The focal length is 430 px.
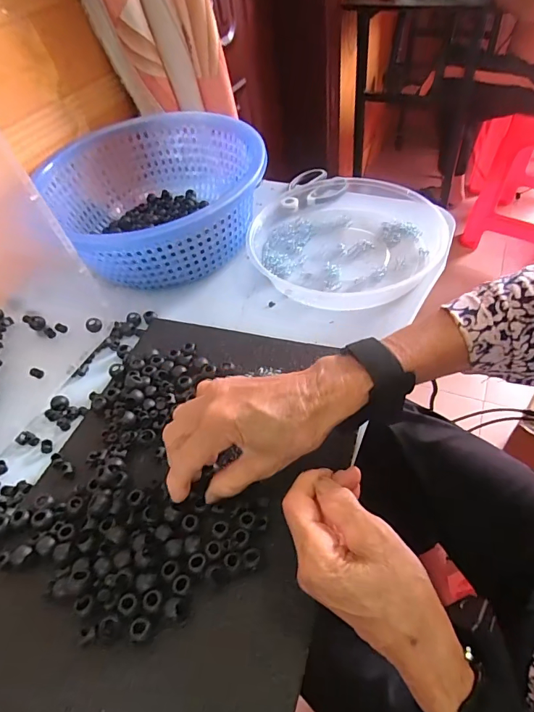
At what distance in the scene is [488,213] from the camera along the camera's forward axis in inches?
75.91

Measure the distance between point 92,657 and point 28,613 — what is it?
0.06 metres

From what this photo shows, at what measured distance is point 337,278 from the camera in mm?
499

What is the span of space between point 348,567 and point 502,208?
2281 millimetres

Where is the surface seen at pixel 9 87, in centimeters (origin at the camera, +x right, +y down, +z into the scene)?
(-28.3, -29.9, 51.4)

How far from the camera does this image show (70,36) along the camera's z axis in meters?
0.57

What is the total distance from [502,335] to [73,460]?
0.35 metres

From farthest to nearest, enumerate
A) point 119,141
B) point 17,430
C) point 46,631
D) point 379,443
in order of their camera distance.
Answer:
point 119,141, point 379,443, point 17,430, point 46,631

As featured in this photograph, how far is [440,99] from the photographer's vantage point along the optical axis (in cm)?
143.9

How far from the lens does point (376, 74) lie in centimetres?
183.5

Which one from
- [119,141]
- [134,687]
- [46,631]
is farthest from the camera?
[119,141]

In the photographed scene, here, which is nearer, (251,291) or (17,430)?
(17,430)

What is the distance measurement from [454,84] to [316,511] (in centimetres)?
162.4

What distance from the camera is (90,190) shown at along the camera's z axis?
61.8 cm

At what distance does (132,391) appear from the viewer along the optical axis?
0.40 meters

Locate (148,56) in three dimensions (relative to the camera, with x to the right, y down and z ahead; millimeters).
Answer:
(-147, -385, 577)

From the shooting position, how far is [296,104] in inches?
66.35

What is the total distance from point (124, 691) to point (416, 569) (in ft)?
0.63

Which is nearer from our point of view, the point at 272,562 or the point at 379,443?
the point at 272,562

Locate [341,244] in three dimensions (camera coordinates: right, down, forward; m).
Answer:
(0.100, -0.139, 0.536)

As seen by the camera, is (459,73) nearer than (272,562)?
No

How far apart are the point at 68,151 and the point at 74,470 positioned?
0.43m

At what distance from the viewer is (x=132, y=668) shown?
27.0 cm
